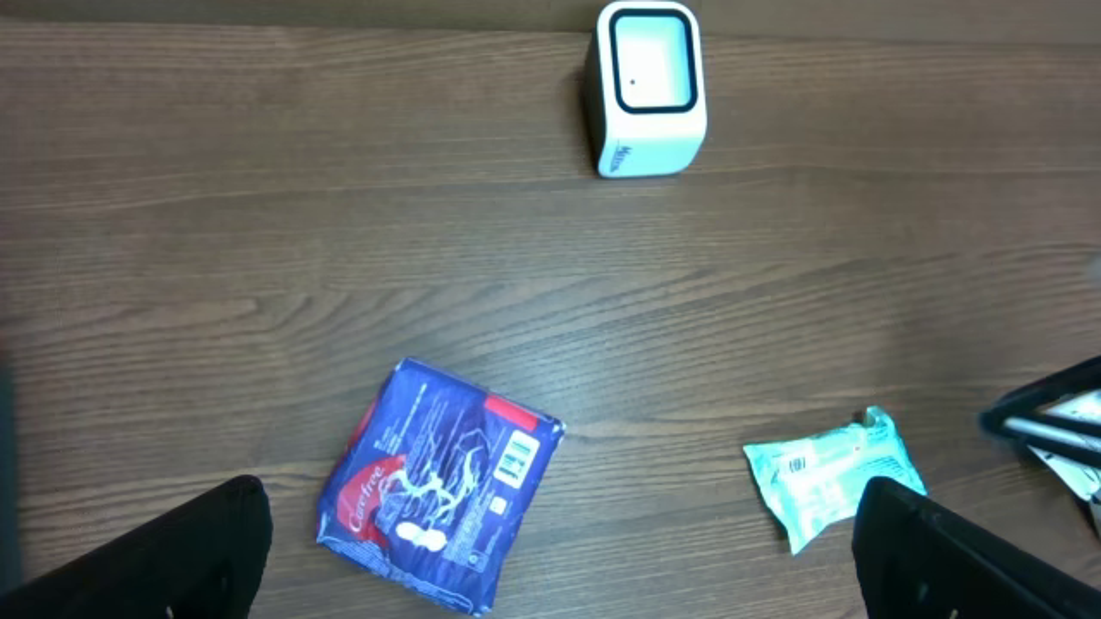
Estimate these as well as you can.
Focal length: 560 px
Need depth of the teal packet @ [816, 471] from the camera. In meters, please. 0.43
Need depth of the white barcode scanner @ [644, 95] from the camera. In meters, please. 0.45
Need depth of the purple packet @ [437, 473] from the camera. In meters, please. 0.34
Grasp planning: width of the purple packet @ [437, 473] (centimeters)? 12
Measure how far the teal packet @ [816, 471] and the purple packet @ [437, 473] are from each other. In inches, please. 11
